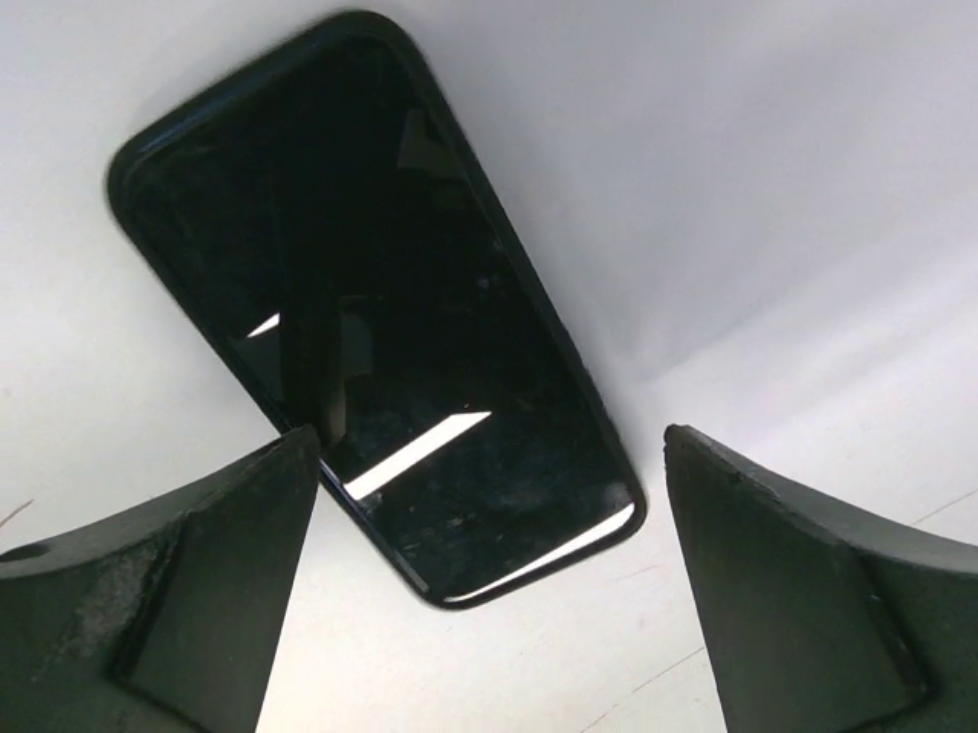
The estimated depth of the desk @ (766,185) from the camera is 13.9 cm.
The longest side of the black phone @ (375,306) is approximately 15.7 cm.
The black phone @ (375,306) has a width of 7.8 cm.
